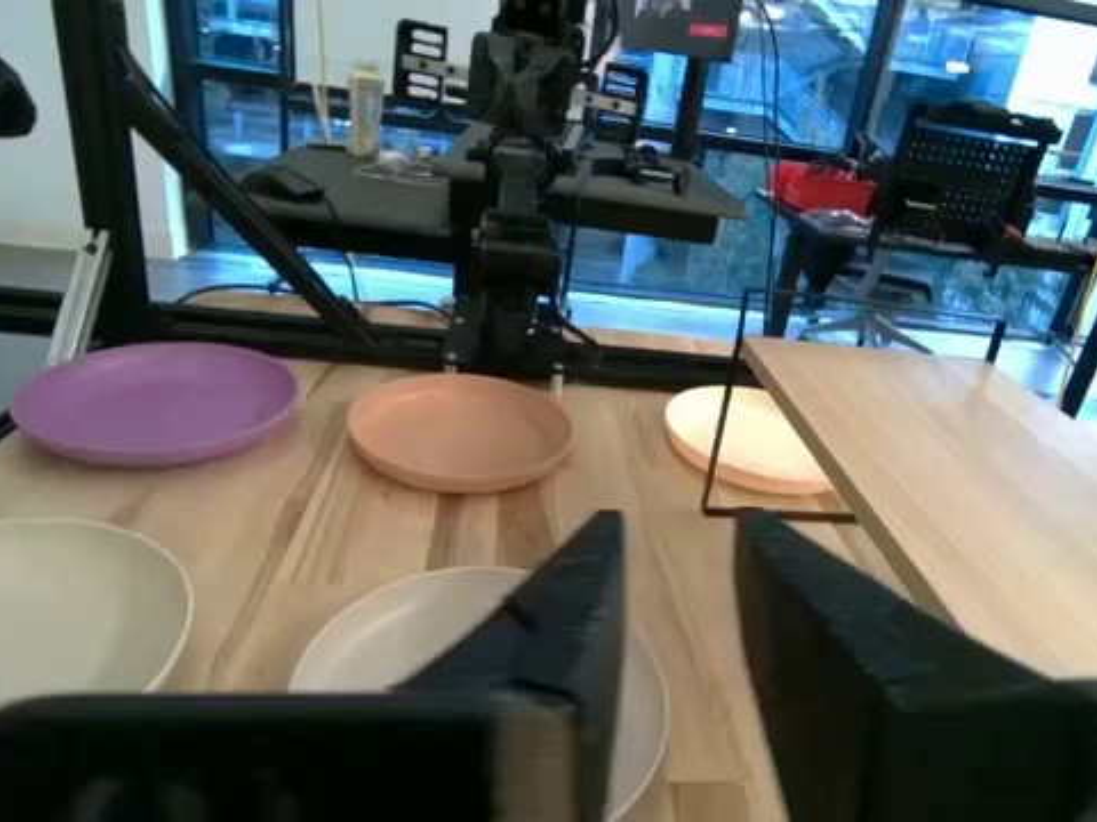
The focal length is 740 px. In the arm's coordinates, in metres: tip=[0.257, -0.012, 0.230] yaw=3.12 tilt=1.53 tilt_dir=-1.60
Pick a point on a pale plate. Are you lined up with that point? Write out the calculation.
Pale plate: at (407, 619)
Spot straight below the gripper: below the picture
Offset right in the picture: about -0.097 m
Offset up in the picture: about 0.255 m
Picture right, in the arm's axes = (cos(yaw), sin(yaw)) = (cos(3.12), sin(3.12)) = (-1.000, 0.022)
Picture up, in the arm's axes = (-sin(yaw), cos(yaw)) = (-0.022, -1.000)
Move = offset right * picture right + offset up * picture up = -0.097 * (-1.000, 0.022) + 0.255 * (-0.022, -1.000) = (0.091, -0.257) m
Target = tip + move = (0.257, -0.012) + (0.091, -0.257) = (0.348, -0.269) m
Length of the move = sqrt(0.091^2 + (-0.257)^2) = 0.273 m
Lined up (within 0.02 m)? 0.273 >= 0.02, so no
